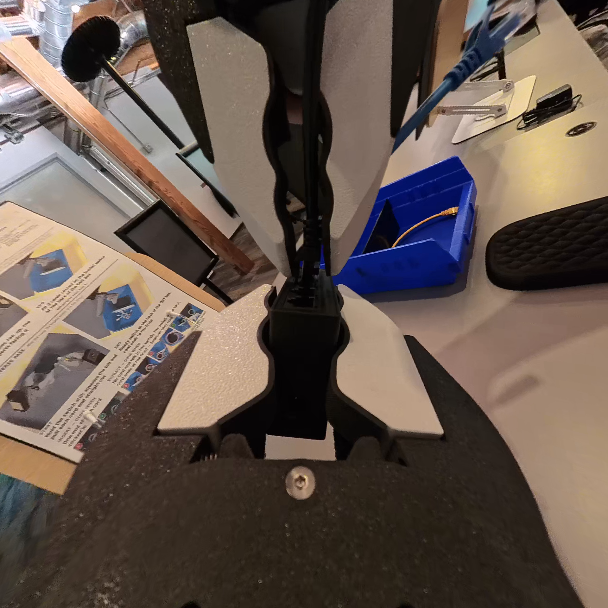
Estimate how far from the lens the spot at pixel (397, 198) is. The range from the camera to the spot at pixel (397, 198) is 521 mm.
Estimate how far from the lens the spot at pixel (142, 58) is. The range from the camera to the spot at pixel (142, 58) is 3992 mm.
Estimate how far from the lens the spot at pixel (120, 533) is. The range from the camera to the spot at pixel (120, 533) is 43 mm.
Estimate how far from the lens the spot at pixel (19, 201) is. The range from the camera to the spot at pixel (19, 201) is 2899 mm.
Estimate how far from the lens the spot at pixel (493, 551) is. The range from the camera to the spot at pixel (493, 551) is 42 mm.
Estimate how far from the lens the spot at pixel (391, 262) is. The range from the camera to the spot at pixel (391, 262) is 390 mm.
